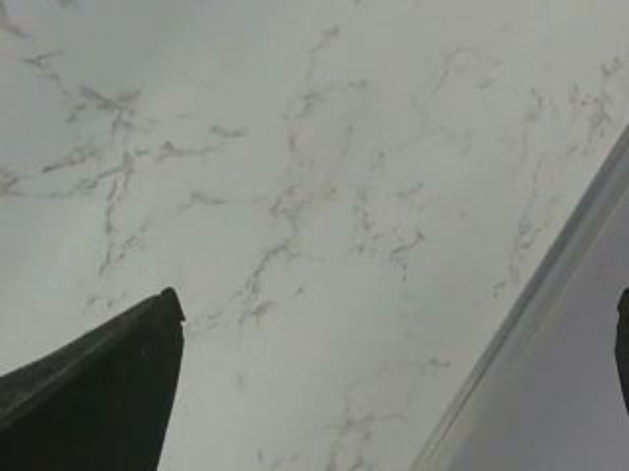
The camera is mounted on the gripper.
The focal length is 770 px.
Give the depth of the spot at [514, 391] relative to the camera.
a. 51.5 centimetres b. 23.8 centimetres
a
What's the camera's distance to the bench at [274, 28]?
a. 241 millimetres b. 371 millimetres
b
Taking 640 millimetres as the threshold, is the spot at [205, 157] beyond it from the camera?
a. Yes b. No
b
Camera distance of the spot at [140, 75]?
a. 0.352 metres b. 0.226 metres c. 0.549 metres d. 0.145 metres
a
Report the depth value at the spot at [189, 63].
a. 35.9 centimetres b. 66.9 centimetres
a
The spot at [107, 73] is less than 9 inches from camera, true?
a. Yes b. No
b
